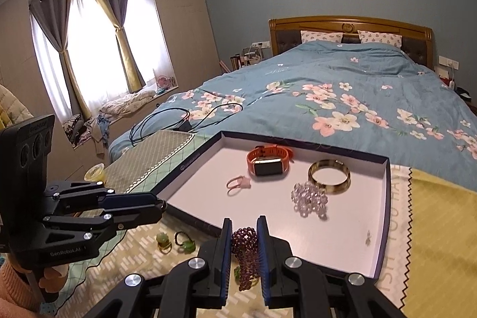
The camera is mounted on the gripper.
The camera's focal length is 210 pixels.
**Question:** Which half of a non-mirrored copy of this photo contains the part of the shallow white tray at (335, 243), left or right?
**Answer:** right

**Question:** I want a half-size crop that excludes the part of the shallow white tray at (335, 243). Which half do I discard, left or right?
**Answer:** right

